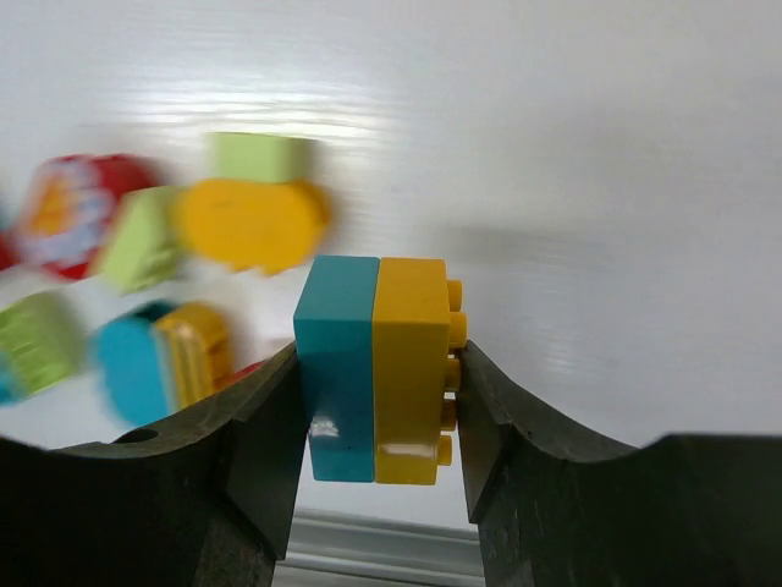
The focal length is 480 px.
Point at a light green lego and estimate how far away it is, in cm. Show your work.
Location: (246, 155)
Endpoints: (212, 153), (309, 162)
Apparent span = √((309 - 212)² + (162 - 153)²) = 97 px
Actual span ≈ 4.2 cm
Distance from the camera = focal length · actual span / apparent span = 480 · 4.2 / 97 = 20.8 cm
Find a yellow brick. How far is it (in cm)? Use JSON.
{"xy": [413, 317], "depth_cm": 11.6}
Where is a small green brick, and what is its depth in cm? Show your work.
Location: (42, 336)
Endpoints: (21, 300), (61, 380)
Apparent span = √((61 - 21)² + (380 - 300)²) = 89 px
Actual span ≈ 4.7 cm
Distance from the camera = focal length · actual span / apparent span = 480 · 4.7 / 89 = 25.3 cm
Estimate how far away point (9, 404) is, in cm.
26.7
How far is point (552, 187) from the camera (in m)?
0.23
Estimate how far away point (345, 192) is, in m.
0.24
